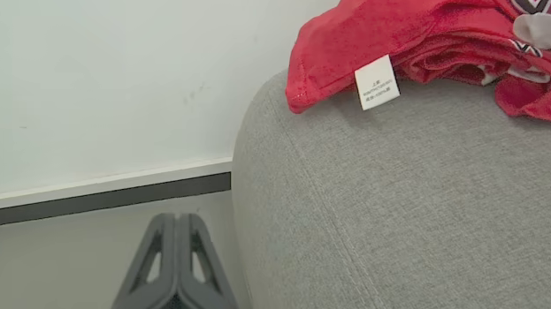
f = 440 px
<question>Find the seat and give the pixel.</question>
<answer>501,270</answer>
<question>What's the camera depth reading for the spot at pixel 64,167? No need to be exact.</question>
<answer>0.72m</answer>
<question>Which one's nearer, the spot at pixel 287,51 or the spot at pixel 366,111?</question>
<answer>the spot at pixel 366,111</answer>
